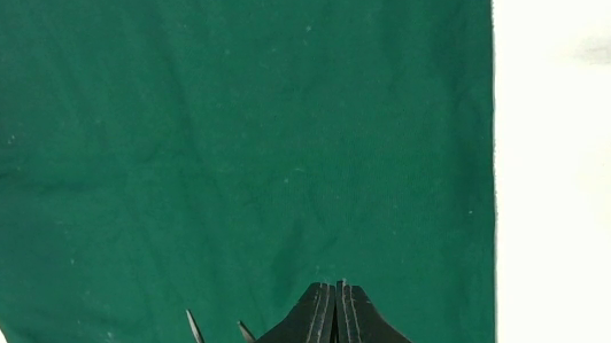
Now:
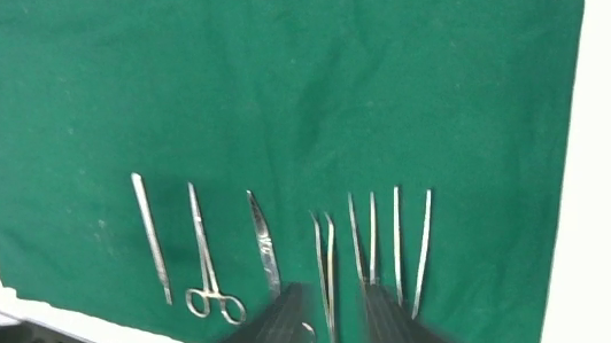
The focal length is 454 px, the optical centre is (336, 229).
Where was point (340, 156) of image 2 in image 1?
hidden
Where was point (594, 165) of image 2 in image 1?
[517, 323]
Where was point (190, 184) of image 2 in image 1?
[187, 311]
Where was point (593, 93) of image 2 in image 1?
[509, 275]
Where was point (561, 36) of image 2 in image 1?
[479, 236]
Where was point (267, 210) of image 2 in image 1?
[256, 335]
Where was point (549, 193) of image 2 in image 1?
[484, 340]
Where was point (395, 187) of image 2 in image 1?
hidden
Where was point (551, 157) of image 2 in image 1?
[483, 316]
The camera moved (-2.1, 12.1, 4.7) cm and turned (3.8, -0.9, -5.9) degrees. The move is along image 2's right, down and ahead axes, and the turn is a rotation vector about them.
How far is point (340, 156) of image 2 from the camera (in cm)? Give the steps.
Same point in image 1: hidden, so can't triangulate
Depth ≈ 28.5 cm
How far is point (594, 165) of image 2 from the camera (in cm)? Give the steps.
Same point in image 1: (517, 323)
Lens distortion: small
Corrected for the turn = (517, 323) rotated by (-3.8, 0.9, 5.9) degrees = (516, 375)
Disparity in y = 375 − 165 = 210 px
Pixels from centre = 375 − 229 = 146 px
Depth = (focal length × move down − pixels from centre × move ahead) / disparity = (454 × 12.1 − 146 × 4.7) / 210 = (5493.4 − 686.2) / 210 = 4807.2 / 210 = 22.9 cm
